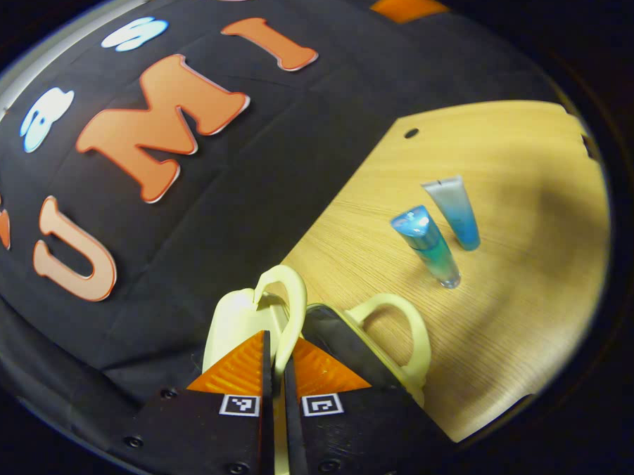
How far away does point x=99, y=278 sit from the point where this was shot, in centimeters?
about 41.2 cm
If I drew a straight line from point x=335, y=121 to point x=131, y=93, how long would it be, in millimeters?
about 634 mm
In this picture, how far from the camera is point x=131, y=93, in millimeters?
about 316 mm
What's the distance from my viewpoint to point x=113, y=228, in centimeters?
about 41.6 cm
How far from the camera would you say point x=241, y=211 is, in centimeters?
about 60.3 cm
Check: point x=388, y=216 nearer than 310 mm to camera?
no
